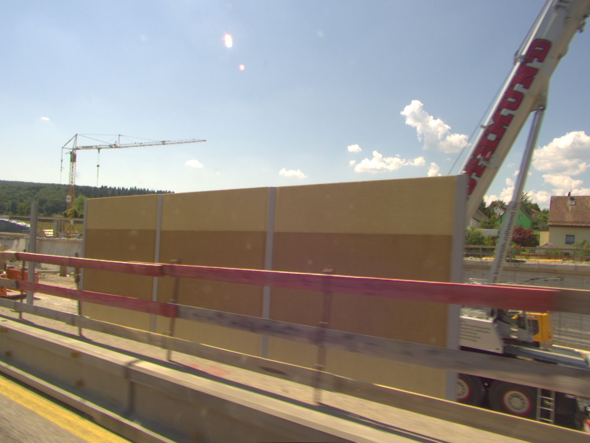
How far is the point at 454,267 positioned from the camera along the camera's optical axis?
7.70 metres

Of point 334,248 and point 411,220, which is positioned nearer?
point 411,220

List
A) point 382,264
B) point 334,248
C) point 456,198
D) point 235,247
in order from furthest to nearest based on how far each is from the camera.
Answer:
point 235,247
point 334,248
point 382,264
point 456,198

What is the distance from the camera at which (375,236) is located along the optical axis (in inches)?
339

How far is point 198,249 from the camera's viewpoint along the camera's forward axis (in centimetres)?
1190

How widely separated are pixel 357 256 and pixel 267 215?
9.80 ft

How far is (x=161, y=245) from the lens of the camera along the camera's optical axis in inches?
512

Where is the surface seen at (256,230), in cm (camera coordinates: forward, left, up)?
(1065, 114, -27)

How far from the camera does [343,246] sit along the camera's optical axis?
910 centimetres

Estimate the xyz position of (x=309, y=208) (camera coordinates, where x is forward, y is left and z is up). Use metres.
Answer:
(9.71, -0.40, 0.35)

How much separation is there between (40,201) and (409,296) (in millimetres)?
19002

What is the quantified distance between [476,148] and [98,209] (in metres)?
14.8

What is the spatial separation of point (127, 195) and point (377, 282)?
34.5ft

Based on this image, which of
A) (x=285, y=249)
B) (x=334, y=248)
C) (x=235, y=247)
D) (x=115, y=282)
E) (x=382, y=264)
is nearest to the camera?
(x=382, y=264)

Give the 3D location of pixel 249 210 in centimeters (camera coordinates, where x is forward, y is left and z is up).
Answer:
(1079, 135, 30)

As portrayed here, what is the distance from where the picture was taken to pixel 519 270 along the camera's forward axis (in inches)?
995

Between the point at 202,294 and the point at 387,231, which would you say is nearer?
the point at 387,231

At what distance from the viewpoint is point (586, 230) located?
49.3m

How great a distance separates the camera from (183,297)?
39.6 feet

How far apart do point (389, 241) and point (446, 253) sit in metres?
1.27

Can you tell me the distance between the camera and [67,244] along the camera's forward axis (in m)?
59.4

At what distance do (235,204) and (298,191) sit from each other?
7.56ft

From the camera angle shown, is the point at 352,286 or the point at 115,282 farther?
the point at 115,282
